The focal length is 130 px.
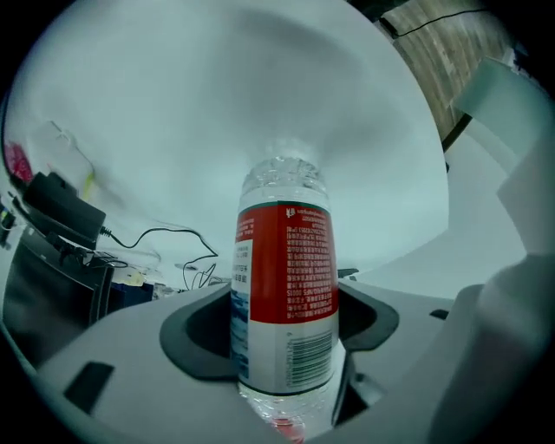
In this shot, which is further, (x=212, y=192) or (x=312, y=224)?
(x=212, y=192)

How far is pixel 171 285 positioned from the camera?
61.0cm

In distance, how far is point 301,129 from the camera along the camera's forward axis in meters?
0.095

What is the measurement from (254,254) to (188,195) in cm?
12.3

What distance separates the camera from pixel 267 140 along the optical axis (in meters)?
0.102

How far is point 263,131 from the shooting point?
9.5 centimetres

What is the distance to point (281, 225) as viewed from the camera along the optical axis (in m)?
0.079

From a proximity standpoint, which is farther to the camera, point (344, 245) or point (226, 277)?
point (226, 277)

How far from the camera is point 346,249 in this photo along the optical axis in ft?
1.027

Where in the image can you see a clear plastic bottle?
[287,278]

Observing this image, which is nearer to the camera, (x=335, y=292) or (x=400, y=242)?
(x=335, y=292)

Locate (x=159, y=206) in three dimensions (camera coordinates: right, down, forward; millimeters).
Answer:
(-168, -18, 145)

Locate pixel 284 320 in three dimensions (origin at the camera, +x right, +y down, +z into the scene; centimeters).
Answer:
(0.3, 5.7, 6.4)

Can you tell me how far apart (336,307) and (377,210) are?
0.185 m

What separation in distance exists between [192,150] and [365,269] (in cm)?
77.9

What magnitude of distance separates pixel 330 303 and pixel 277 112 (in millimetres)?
143

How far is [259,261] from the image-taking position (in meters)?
0.076

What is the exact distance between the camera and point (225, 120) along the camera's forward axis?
84 mm
